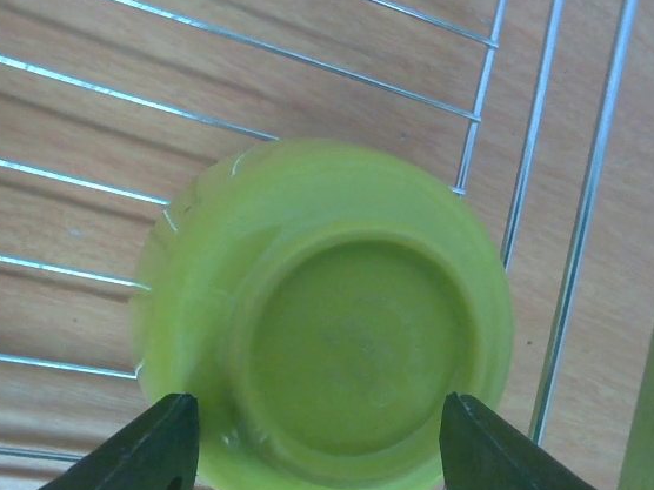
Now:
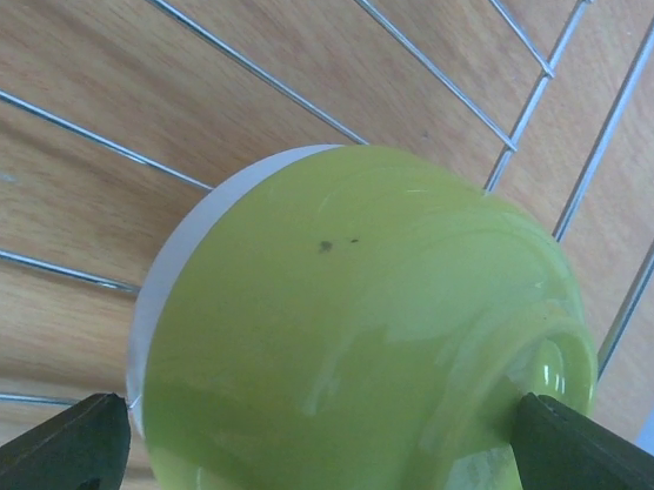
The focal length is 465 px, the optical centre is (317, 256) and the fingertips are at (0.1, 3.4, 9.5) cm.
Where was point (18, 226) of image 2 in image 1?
[86, 263]
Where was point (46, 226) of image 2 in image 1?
[103, 261]
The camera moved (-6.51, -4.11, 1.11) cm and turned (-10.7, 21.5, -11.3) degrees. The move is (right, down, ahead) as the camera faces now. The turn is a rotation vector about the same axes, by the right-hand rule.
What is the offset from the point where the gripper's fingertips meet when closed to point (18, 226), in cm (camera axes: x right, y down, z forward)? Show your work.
In image 1: (86, 263)
Lens distortion: small
Without the rotation = (86, 263) rotated by (10.7, -21.5, 11.3) degrees = (-195, 77)
Disparity in x = -195 - 18 = -213 px
Pixels from centre = -195 - 317 = -512 px
Depth = (focal length * move right - pixels from centre * move ahead) / disparity = (465 * (-6.51) - (-512) * 1.11) / (-213) = (-3027.15 - (-568.32)) / (-213) = -2458.83 / (-213) = 11.5 cm
Right of the camera = (x - centre x) * depth / focal length = (18 - 317) * 11.5 / 465 = -7.4 cm
Down from the camera = (y - centre y) * depth / focal length = (226 - 256) * 11.5 / 465 = -0.7 cm
Offset = (right, down, depth) - fingertips = (-7.4, -0.7, 11.5) - (0.1, 3.4, 9.5) = (-7.5, -4.1, 2.0) cm
If I closed now, would that point be between the fingertips? no
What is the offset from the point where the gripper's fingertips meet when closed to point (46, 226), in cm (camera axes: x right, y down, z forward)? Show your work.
In image 1: (103, 261)
Lens distortion: small
Without the rotation = (103, 261) rotated by (10.7, -21.5, 11.3) degrees = (-164, 81)
Disparity in x = -164 - 46 = -210 px
Pixels from centre = -164 - 317 = -481 px
Depth = (focal length * move right - pixels from centre * move ahead) / disparity = (465 * (-6.51) - (-481) * 1.11) / (-210) = (-3027.15 - (-533.91)) / (-210) = -2493.24 / (-210) = 11.9 cm
Right of the camera = (x - centre x) * depth / focal length = (46 - 317) * 11.9 / 465 = -6.9 cm
Down from the camera = (y - centre y) * depth / focal length = (226 - 256) * 11.9 / 465 = -0.8 cm
Offset = (right, down, depth) - fingertips = (-6.9, -0.8, 11.9) - (0.1, 3.4, 9.5) = (-7.0, -4.2, 2.4) cm
If I closed now, would that point be between the fingertips? no
